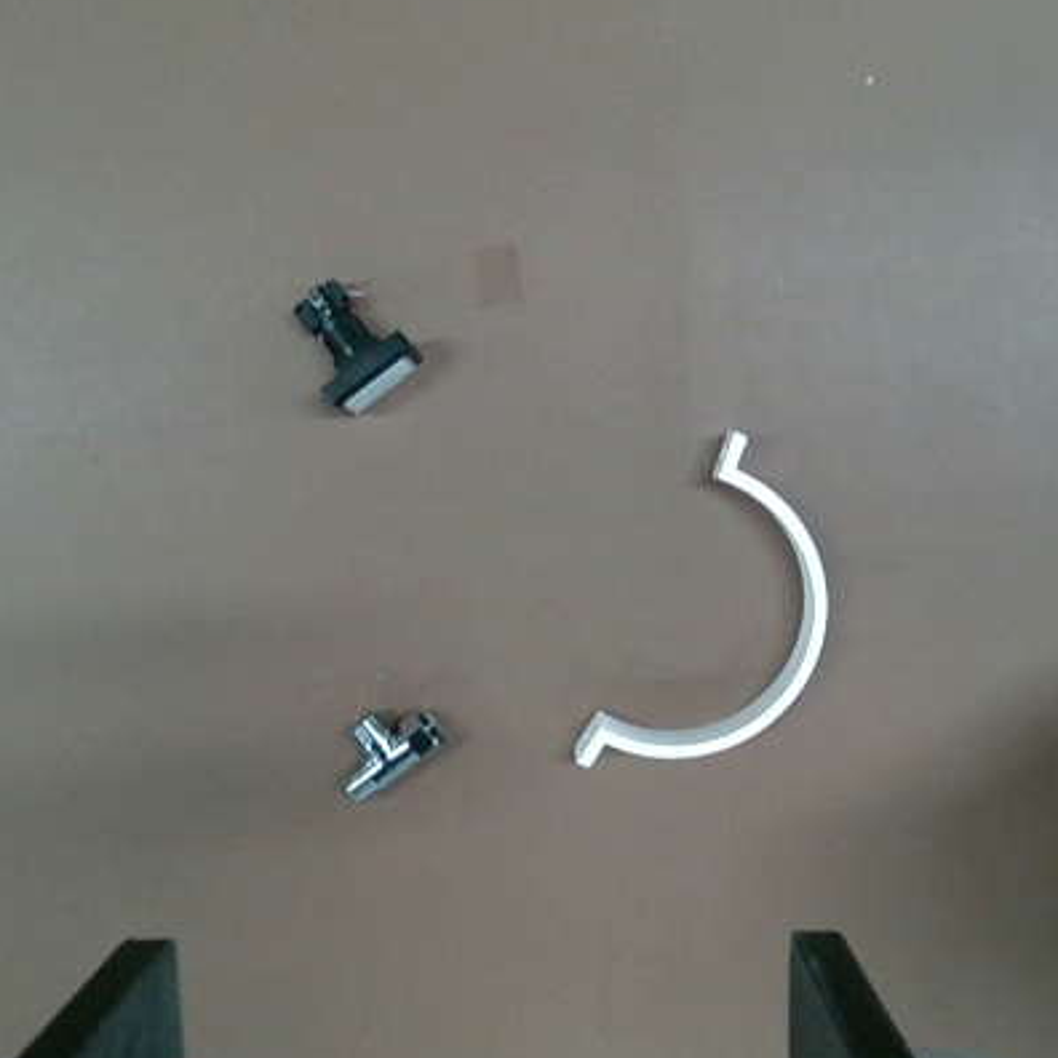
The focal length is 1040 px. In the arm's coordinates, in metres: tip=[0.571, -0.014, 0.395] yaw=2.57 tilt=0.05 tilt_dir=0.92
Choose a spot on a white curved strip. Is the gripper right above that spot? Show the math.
White curved strip: pixel (669, 744)
Going straight down, the gripper lands at: (540, 583)
Error right in the picture ≈ 0.068 m
Error up in the picture ≈ -0.087 m
Picture right, in the arm's axes = (cos(yaw), sin(yaw)) = (cos(2.57), sin(2.57)) = (-0.841, 0.541)
Picture up, in the arm's axes = (-sin(yaw), cos(yaw)) = (-0.541, -0.841)
Move = error right · picture right + error up · picture up = 0.068 · (-0.841, 0.541) + (-0.087) · (-0.541, -0.841) = (-0.010, 0.110) m
Goal = tip + move = (0.571, -0.014) + (-0.010, 0.110) = (0.561, 0.096) m
Length of the move = √((-0.010)² + 0.110²) = 0.110 m
Lined up (within 0.02 m)? 0.110 ≥ 0.02, so no
